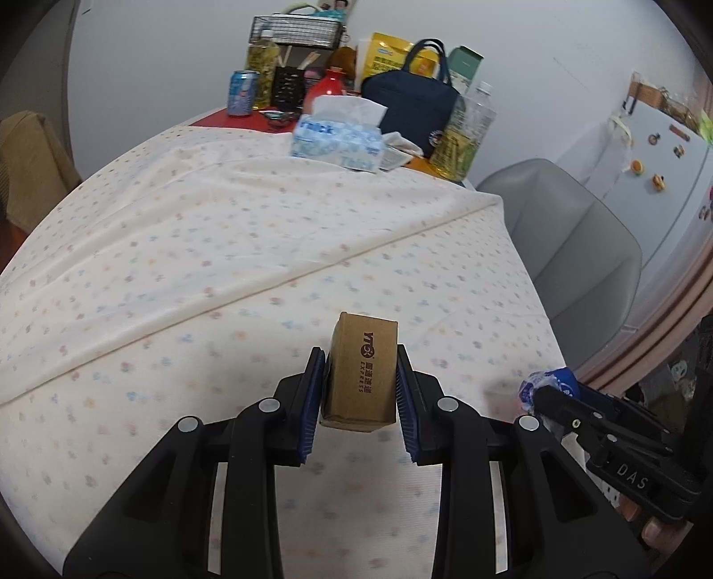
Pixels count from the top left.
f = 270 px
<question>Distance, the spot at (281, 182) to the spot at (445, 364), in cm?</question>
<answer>26.5cm</answer>
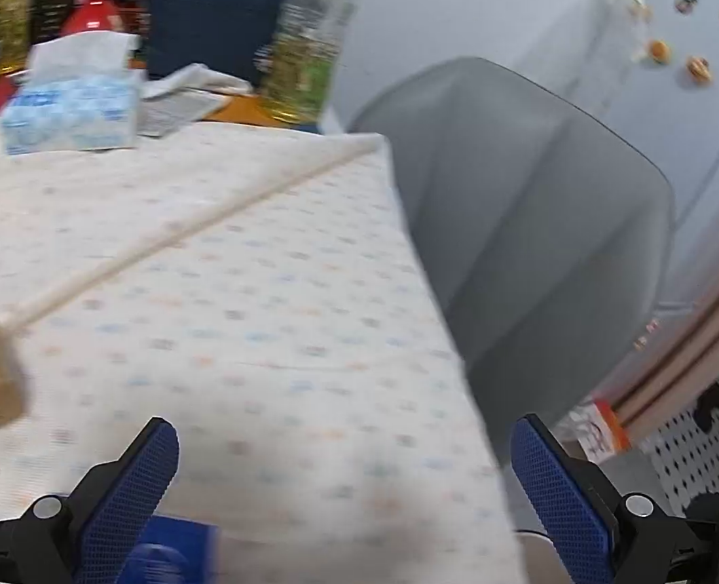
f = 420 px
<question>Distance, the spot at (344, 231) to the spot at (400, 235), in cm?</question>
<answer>5.8cm</answer>
